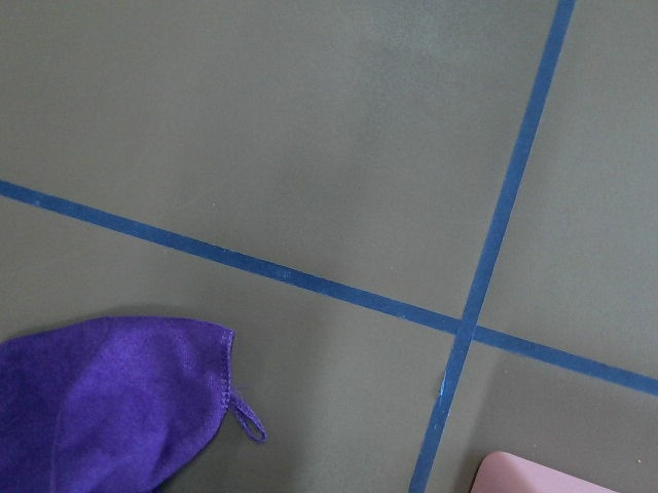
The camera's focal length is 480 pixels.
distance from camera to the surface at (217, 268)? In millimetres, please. 305
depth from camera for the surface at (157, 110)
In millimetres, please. 306
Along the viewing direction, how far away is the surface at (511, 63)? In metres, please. 0.297
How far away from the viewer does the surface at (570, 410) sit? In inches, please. 11.6
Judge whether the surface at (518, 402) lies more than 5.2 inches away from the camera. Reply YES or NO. YES
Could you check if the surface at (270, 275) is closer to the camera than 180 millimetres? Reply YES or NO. NO
